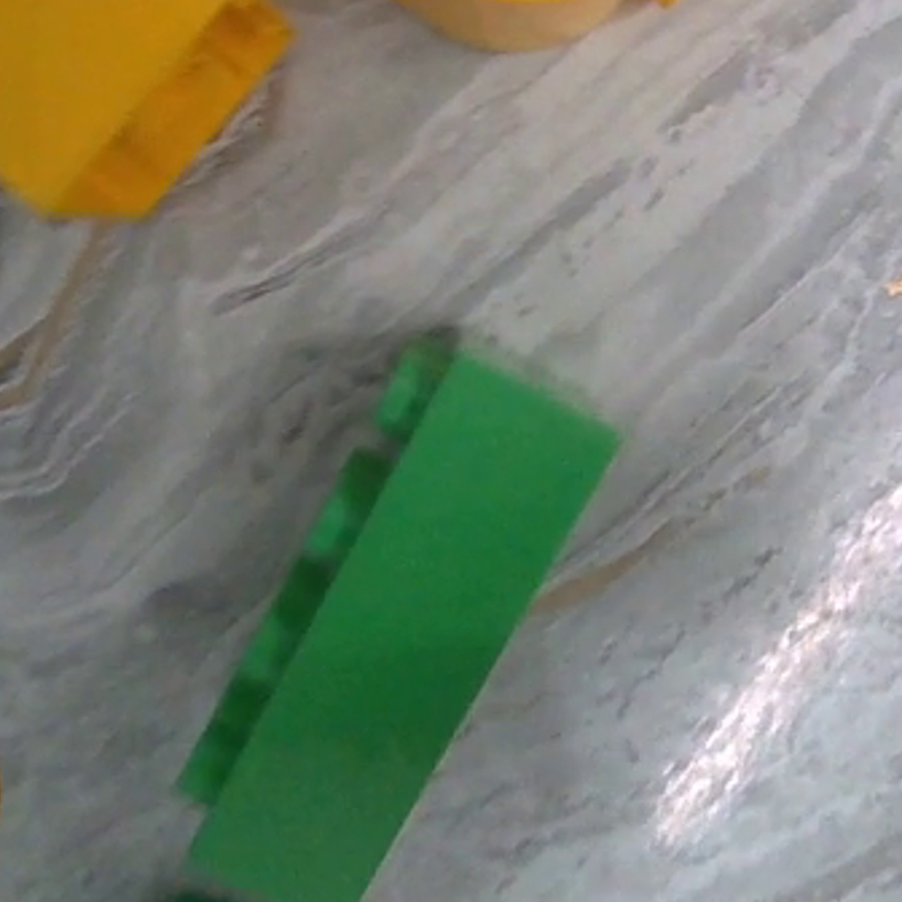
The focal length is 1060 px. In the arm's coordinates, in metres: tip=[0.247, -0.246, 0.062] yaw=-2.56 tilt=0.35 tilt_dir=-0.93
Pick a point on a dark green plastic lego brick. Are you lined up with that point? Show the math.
Dark green plastic lego brick: at (433, 548)
Going straight down, the gripper lands at: (485, 694)
Error right in the image: about -0.005 m
Error up in the image: about 0.015 m
Image right, in the arm's axes = (cos(yaw), sin(yaw)) = (cos(-2.56), sin(-2.56)) = (-0.836, -0.549)
Image up, in the arm's axes = (-sin(yaw), cos(yaw)) = (0.549, -0.836)
Move = error right * image right + error up * image up = -0.005 * (-0.836, -0.549) + 0.015 * (0.549, -0.836) = (0.012, -0.010) m
Goal = tip + move = (0.247, -0.246) + (0.012, -0.010) = (0.259, -0.256) m
Length of the move = sqrt(0.012^2 + (-0.010)^2) = 0.016 m
Lined up (within 0.02 m)? 0.016 < 0.02, so yes
